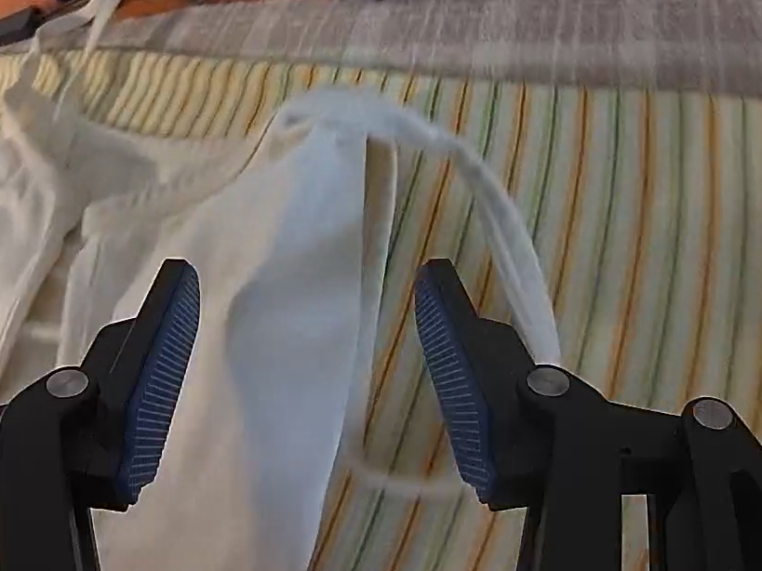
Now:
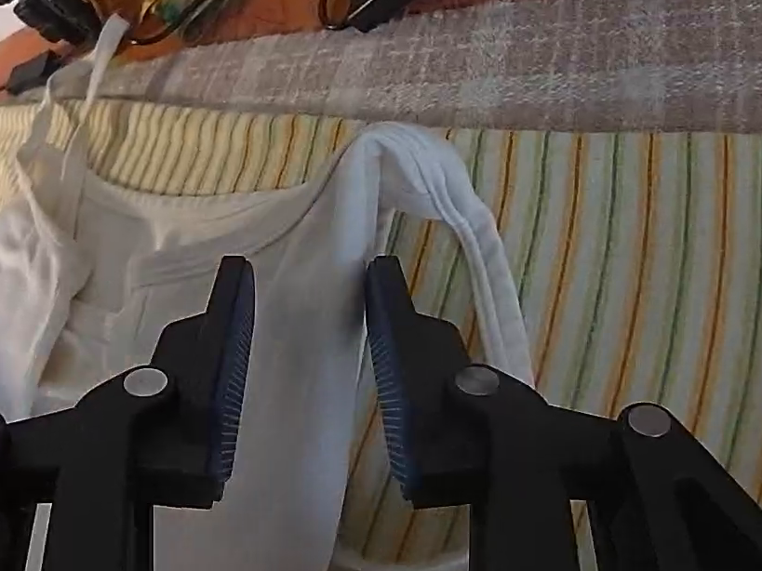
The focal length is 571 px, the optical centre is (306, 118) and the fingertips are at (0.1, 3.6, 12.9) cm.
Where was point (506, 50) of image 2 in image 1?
[515, 20]
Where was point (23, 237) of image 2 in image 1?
[10, 175]
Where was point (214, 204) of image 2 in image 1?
[225, 145]
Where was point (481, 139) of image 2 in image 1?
[496, 90]
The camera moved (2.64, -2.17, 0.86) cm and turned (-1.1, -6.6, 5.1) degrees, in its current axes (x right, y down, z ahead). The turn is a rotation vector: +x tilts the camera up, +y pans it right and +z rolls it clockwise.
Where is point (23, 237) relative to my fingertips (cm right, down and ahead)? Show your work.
In image 1: (10, 175)
Lens distortion: large, but it mostly cancels out here
Without the rotation = (10, 175) rotated by (1.1, 6.6, -5.1) degrees = (95, 183)
Disparity in x = 95 - 23 = 72 px
Pixels from centre = 95 - 306 = -211 px
Depth = (focal length * move right - pixels from centre * move ahead) / disparity = (571 * 2.64 - (-211) * 0.86) / 72 = (1507.44 - (-181.46)) / 72 = 1688.9 / 72 = 23.5 cm
Right of the camera: about -13.0 cm
Down from the camera: about 5.5 cm
Offset = (right, down, depth) - fingertips = (-13.0, 5.5, 23.5) - (0.1, 3.6, 12.9) = (-13.1, 1.9, 10.6) cm
Would the fingertips close on that exact spot? no
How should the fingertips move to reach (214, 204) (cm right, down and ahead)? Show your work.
In image 1: (225, 145)
Lens distortion: small
Without the rotation = (225, 145) rotated by (1.1, 6.6, -5.1) degrees = (293, 138)
Disparity in x = 293 - 214 = 79 px
Pixels from centre = 293 - 306 = -13 px
Depth = (focal length * move right - pixels from centre * move ahead) / disparity = (571 * 2.64 - (-13) * 0.86) / 79 = (1507.44 - (-11.18)) / 79 = 1518.62 / 79 = 19.2 cm
Right of the camera = (x - centre x) * depth / focal length = (214 - 306) * 19.2 / 571 = -3.1 cm
Down from the camera = (y - centre y) * depth / focal length = (204 - 118) * 19.2 / 571 = 2.9 cm
Offset = (right, down, depth) - fingertips = (-3.1, 2.9, 19.2) - (0.1, 3.6, 12.9) = (-3.2, -0.7, 6.3) cm
Would the fingertips close on that exact spot? no
